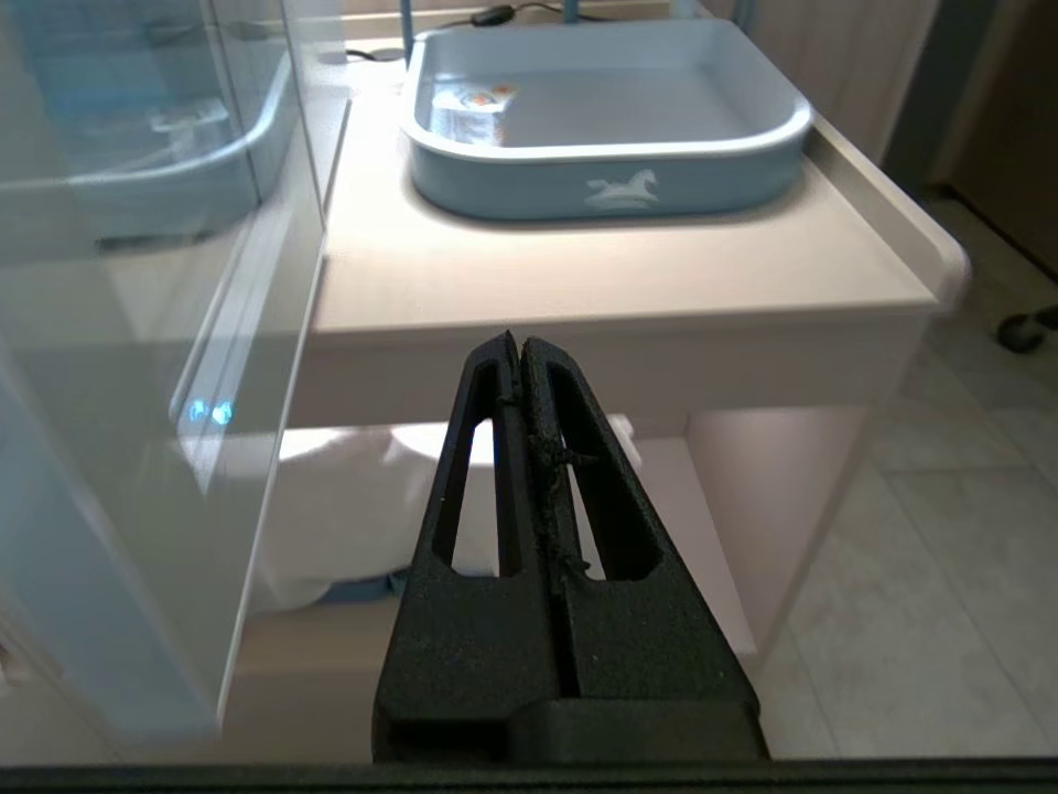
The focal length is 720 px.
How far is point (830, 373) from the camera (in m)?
0.526
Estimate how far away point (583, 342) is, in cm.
49.5
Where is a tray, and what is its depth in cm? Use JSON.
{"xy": [650, 125], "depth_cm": 71.0}
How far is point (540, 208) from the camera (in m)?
0.570
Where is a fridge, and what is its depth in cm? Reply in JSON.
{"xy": [43, 161], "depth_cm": 17.0}
